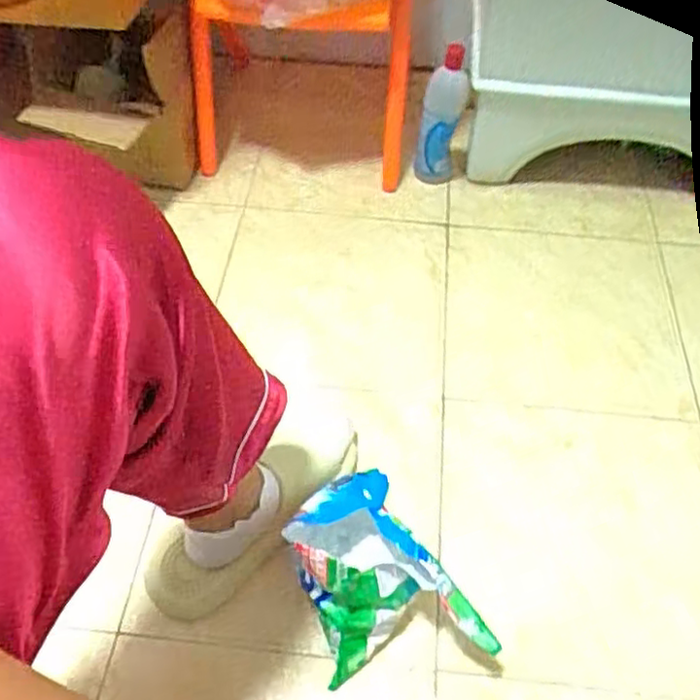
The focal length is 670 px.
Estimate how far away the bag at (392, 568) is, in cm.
63.2
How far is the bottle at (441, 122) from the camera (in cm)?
98.4
